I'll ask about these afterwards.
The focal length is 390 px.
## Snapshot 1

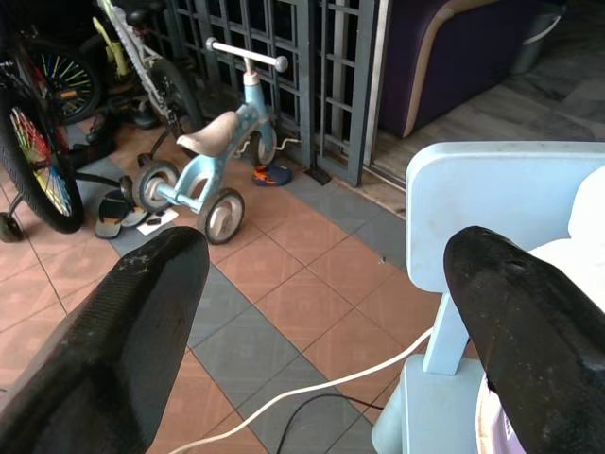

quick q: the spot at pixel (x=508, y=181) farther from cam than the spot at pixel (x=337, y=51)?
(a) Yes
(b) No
b
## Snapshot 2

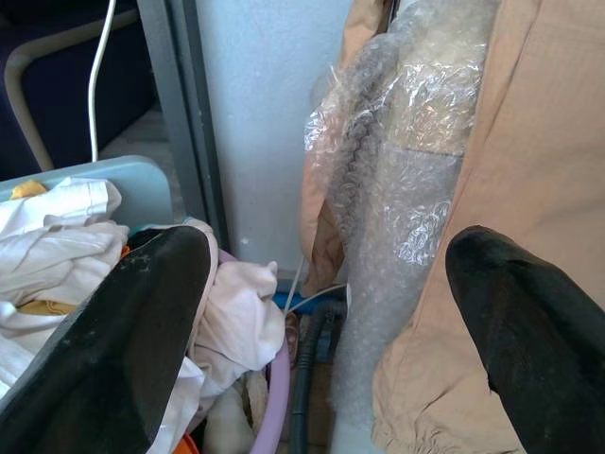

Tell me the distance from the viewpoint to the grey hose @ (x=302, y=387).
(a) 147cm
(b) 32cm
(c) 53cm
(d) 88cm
d
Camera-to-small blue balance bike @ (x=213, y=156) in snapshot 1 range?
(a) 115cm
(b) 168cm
a
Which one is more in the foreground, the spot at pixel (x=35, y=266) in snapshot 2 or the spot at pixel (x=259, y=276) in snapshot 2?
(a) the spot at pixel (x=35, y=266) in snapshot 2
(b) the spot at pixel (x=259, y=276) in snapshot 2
a
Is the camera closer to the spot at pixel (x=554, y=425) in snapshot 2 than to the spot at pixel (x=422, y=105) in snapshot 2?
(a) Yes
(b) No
a
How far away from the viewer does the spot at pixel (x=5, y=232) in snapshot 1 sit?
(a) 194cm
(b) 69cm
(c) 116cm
c
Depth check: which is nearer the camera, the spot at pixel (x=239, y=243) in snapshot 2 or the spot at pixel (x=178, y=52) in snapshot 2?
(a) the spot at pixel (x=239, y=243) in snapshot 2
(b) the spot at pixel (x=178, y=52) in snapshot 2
b
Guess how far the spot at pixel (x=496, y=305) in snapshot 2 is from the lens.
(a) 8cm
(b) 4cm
a
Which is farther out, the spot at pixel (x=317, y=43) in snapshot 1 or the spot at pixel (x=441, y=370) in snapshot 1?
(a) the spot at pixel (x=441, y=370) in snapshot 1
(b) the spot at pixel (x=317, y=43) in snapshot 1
b
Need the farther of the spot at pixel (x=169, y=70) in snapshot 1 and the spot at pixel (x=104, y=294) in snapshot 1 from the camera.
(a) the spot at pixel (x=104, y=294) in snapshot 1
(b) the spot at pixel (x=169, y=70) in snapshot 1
b
